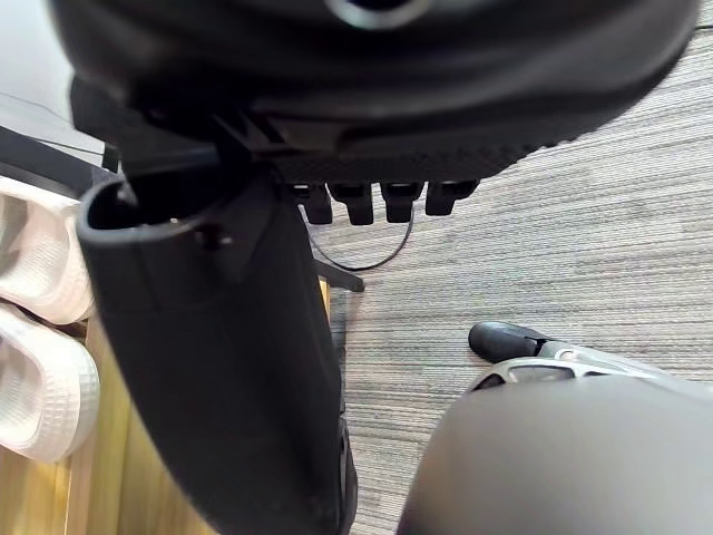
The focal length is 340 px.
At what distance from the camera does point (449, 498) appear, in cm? 6.8
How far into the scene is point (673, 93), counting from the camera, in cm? 51.5
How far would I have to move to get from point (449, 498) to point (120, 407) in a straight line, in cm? 27.0
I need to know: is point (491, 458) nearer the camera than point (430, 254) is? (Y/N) Y.
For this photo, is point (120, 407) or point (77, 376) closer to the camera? point (77, 376)
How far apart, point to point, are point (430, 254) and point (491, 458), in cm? 55.5
